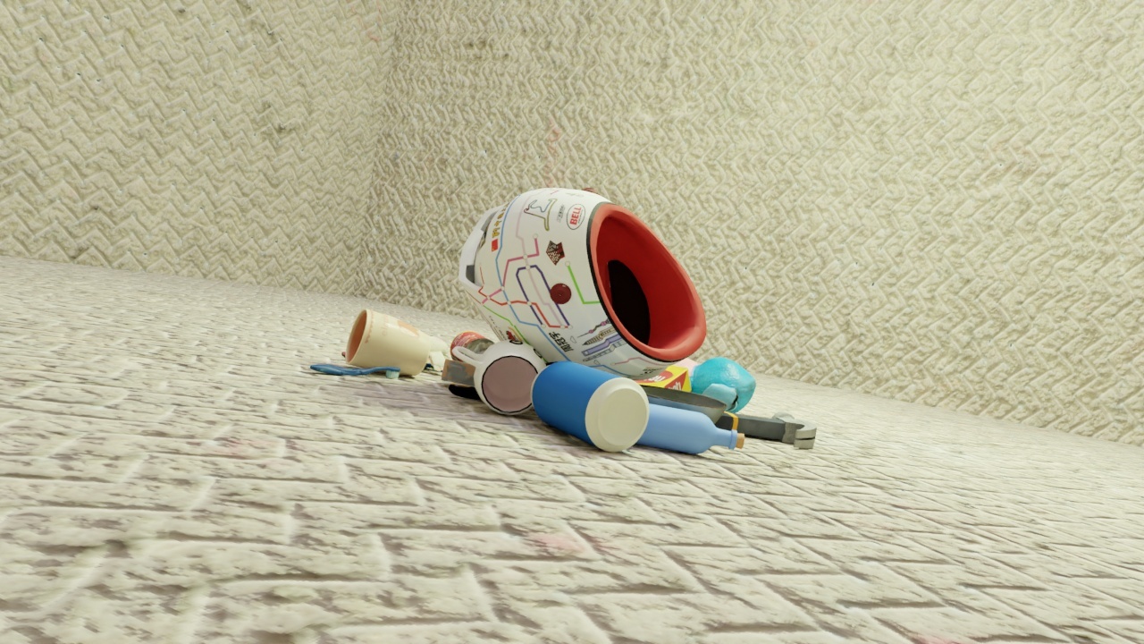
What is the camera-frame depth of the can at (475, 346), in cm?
138.6
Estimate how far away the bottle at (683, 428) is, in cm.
93.2
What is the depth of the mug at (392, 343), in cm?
119.7
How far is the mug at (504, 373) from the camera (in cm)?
100.2
